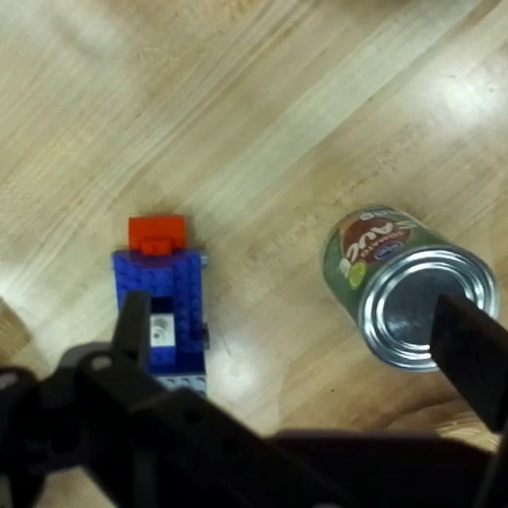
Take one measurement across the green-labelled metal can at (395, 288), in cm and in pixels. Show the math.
True size ≈ 5.8 cm
Opposite edges: (355, 323), (450, 241)
Size in the image = sqrt((450 - 355)^2 + (323 - 241)^2) = 125 px
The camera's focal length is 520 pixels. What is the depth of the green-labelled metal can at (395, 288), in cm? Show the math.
Depth = focal length * true size / size in the image = 520 * 5.8 / 125 = 24.1 cm
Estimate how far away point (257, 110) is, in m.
0.29
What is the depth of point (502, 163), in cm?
30.1
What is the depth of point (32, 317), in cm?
32.7
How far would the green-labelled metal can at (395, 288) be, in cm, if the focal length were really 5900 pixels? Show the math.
Depth = focal length * true size / size in the image = 5900 * 5.8 / 125 = 273.8 cm
